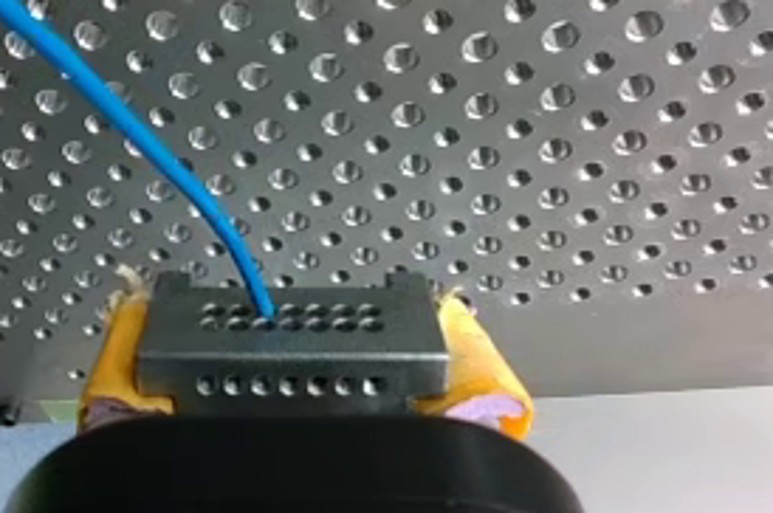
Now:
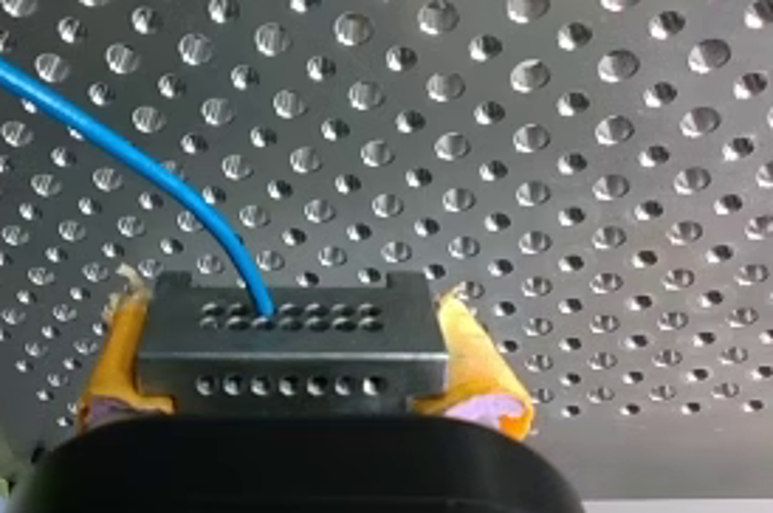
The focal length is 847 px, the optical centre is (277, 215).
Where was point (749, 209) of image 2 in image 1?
[698, 61]
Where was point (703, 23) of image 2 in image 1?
out of view
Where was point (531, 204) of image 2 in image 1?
[476, 62]
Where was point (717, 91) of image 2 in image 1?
out of view
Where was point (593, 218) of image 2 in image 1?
[540, 76]
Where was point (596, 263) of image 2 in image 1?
[543, 129]
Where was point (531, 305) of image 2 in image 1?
[477, 181]
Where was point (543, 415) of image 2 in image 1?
[490, 306]
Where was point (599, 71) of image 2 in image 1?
out of view
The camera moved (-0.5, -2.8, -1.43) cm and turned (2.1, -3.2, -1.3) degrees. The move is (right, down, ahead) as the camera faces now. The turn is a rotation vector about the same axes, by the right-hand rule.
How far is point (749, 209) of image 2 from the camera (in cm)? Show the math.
Same point in image 1: (698, 61)
Lens distortion: small
Corrected for the turn = (698, 61) rotated by (-2.1, 3.2, 1.3) degrees = (759, 99)
Disparity in y = 99 - 209 = -110 px
Pixels from centre = 99 - 215 = -116 px
Depth = (focal length × move down - pixels from centre × move ahead) / disparity = (847 × (-2.8) - (-116) × (-1.43)) / (-110) = (-2371.6 - 165.88) / (-110) = -2537.48 / (-110) = 23.1 cm
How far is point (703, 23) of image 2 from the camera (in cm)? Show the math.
Same point in image 1: out of view, so can't triangulate
Estimated depth ≈ 19.4 cm
